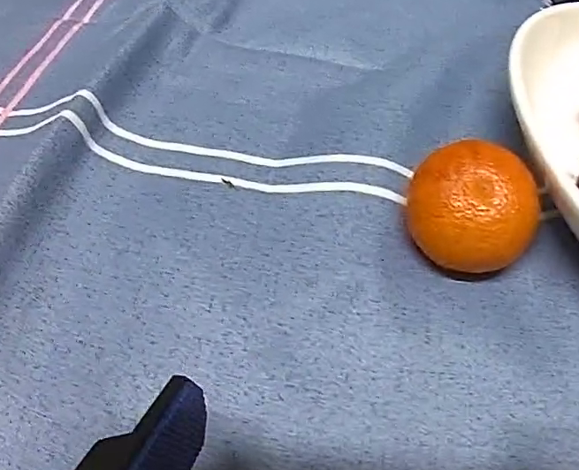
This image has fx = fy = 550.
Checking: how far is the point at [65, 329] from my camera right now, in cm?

Roughly 16 cm from the viewpoint.

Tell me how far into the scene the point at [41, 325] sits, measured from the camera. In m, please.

The depth is 0.16 m.

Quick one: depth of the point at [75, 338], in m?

Estimated at 0.15 m.

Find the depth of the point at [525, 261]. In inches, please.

About 7 in.

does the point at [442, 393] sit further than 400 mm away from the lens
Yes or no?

no

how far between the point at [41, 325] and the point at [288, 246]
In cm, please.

9 cm

